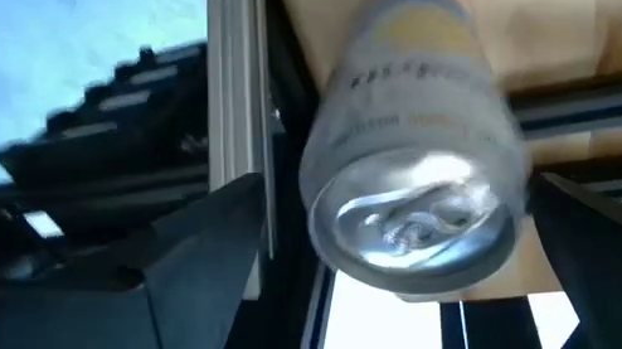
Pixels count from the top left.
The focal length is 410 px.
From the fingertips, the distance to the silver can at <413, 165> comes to 0.3 in.
